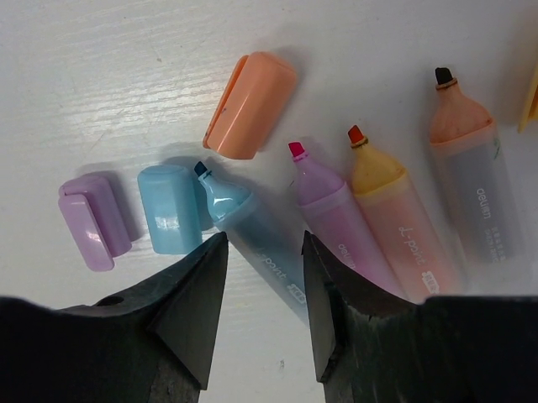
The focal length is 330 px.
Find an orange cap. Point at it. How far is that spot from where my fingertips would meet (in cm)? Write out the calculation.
Where the fingertips would meet: at (263, 240), depth ≈ 14.9 cm
Orange cap: at (262, 83), depth ≈ 11.6 cm
Ahead = object depth − fingertip depth = 11.6 − 14.9 = -3.3 cm
Right of the fingertips ≈ 0.1 cm
Down from the fingertips ≈ -5.9 cm
Straight-line distance = √(ahead² + right² + down²) = √((-3.3)² + 0.1² + (-5.9)²) = 6.8 cm
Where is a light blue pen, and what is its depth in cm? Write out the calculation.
Position in the image: (238, 213)
Edge pixels: (241, 254), (275, 222)
Size in the image = √((275 − 241)² + (254 − 222)²) = 47 px
Physical size ≈ 2.1 cm
Distance from the camera = focal length × physical size / size in the image = 330 × 2.1 / 47 = 14.7 cm
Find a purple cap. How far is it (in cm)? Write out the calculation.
Position in the image: (88, 206)
Edge pixels: (78, 178), (111, 268)
Size in the image = √((111 − 78)² + (268 − 178)²) = 96 px
Physical size ≈ 4.5 cm
Distance from the camera = focal length × physical size / size in the image = 330 × 4.5 / 96 = 15.5 cm
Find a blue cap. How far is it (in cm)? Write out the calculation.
Position in the image: (165, 185)
Edge pixels: (162, 165), (177, 253)
Size in the image = √((177 − 162)² + (253 − 165)²) = 89 px
Physical size ≈ 4.1 cm
Distance from the camera = focal length × physical size / size in the image = 330 × 4.1 / 89 = 15.2 cm
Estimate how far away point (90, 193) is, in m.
0.149
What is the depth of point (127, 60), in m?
0.136
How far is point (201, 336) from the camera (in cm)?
10.3
